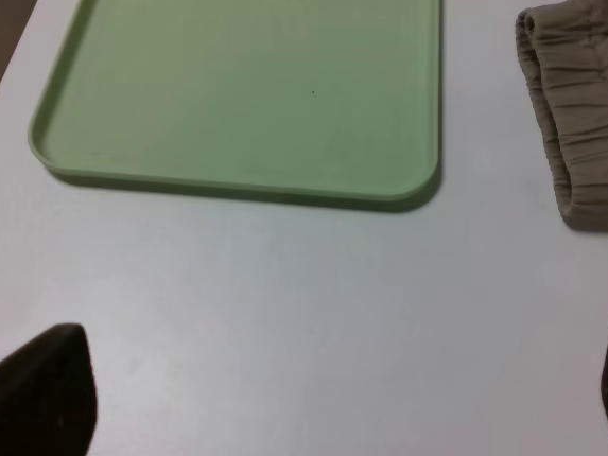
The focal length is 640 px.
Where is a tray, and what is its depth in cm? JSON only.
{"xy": [229, 71], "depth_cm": 44.8}
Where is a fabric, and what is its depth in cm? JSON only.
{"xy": [588, 48], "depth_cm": 43.7}
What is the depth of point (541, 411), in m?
0.331
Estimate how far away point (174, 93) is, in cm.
43.9
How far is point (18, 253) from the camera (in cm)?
38.1
